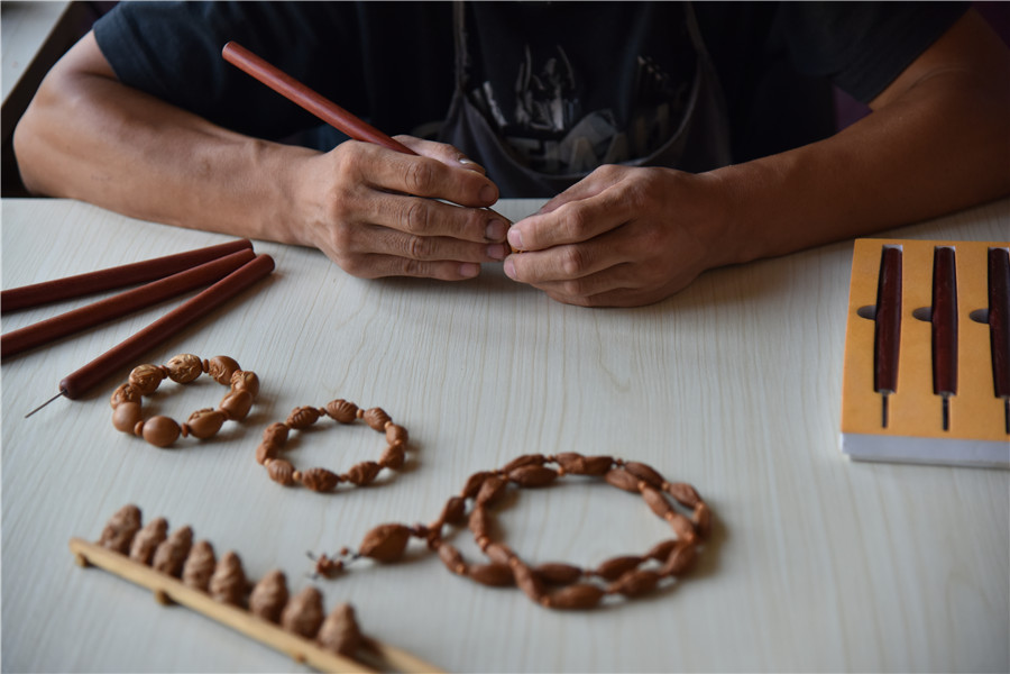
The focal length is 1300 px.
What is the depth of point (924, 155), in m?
0.730
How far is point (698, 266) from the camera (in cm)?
69.2
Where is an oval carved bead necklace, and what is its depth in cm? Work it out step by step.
Pixel: (551, 574)
Endpoints: (312, 557), (709, 527)
Apparent size = sqrt((709 - 312)^2 + (557 - 527)^2) = 398 px
True size: about 17.0 cm
Depth = focal length * true size / apparent size = 1300 * 17.0 / 398 = 55.5 cm
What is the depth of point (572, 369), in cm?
64.5
